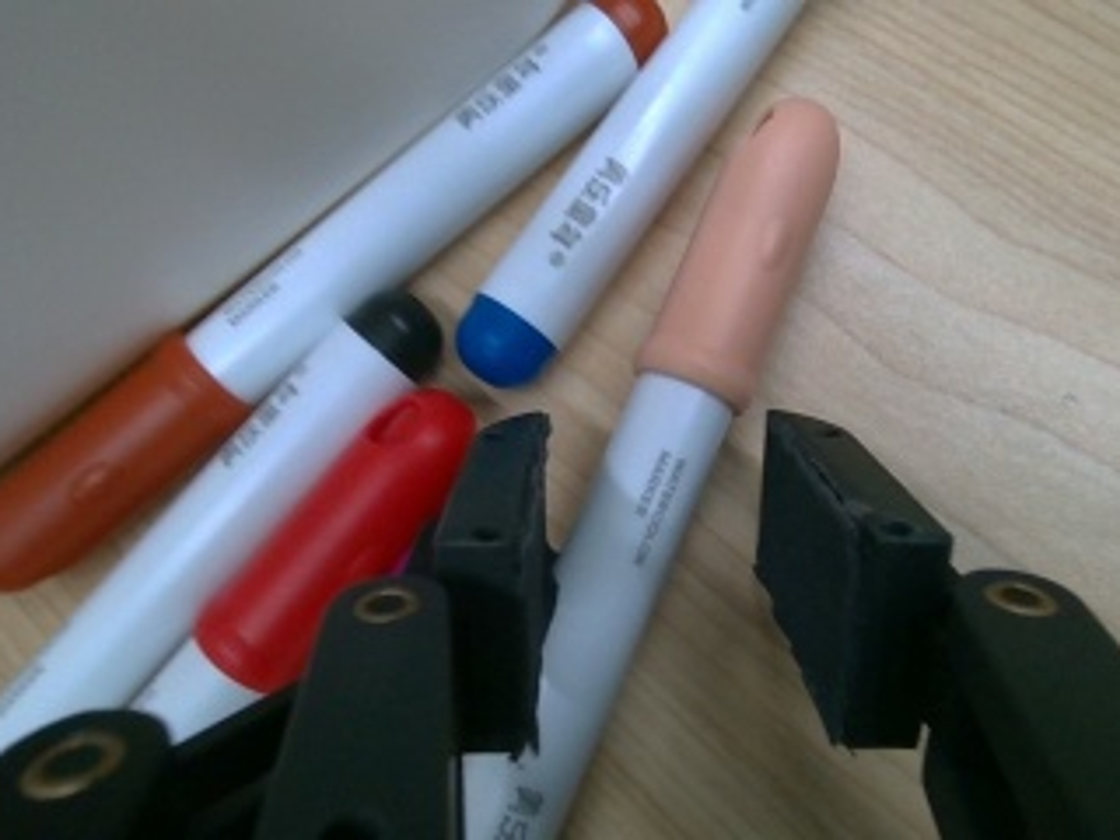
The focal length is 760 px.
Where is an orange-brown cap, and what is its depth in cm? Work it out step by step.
Position in the image: (736, 274)
Edges: (701, 224), (800, 268)
Size in the image = √((800 - 701)² + (268 - 224)²) = 108 px
Actual size ≈ 1.6 cm
Depth = focal length · actual size / size in the image = 760 · 1.6 / 108 = 11.3 cm
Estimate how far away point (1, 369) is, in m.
0.100
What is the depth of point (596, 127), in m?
0.123
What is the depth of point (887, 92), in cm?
12.2
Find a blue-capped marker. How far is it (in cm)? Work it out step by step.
Position in the image: (593, 218)
Edges: (581, 147), (661, 205)
Size in the image = √((661 - 581)² + (205 - 147)²) = 99 px
Actual size ≈ 1.4 cm
Depth = focal length · actual size / size in the image = 760 · 1.4 / 99 = 10.7 cm
